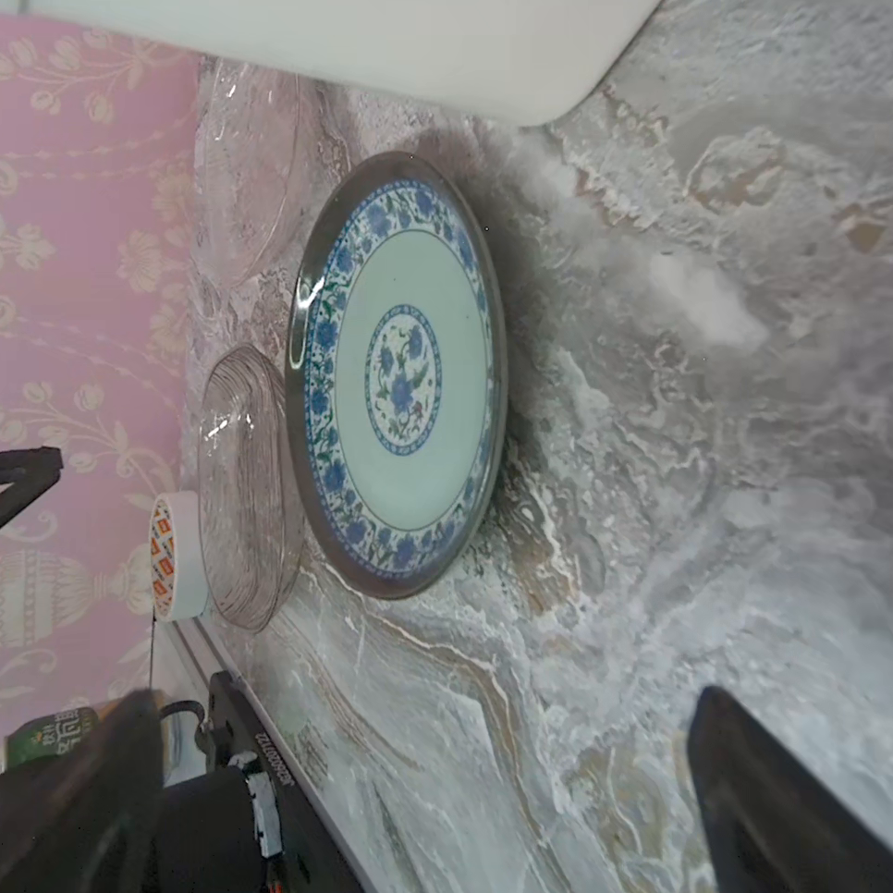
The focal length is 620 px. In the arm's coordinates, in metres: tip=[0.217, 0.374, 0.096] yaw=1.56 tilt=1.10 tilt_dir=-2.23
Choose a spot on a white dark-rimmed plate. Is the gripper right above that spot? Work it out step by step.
White dark-rimmed plate: at (394, 334)
Where the gripper would land: (720, 633)
Error right in the picture ~ -0.127 m
Error up in the picture ~ 0.079 m
Picture right, in the arm's axes = (cos(yaw), sin(yaw)) = (cos(1.56), sin(1.56)) = (0.011, 1.000)
Picture up, in the arm's axes = (-sin(yaw), cos(yaw)) = (-1.000, 0.011)
Move = error right * picture right + error up * picture up = -0.127 * (0.011, 1.000) + 0.079 * (-1.000, 0.011) = (-0.080, -0.126) m
Target = tip + move = (0.217, 0.374) + (-0.080, -0.126) = (0.137, 0.248) m
Distance to move = sqrt((-0.080)**2 + (-0.126)**2) = 0.149 m
Lined up (within 0.02 m)? 0.149 >= 0.02, so no
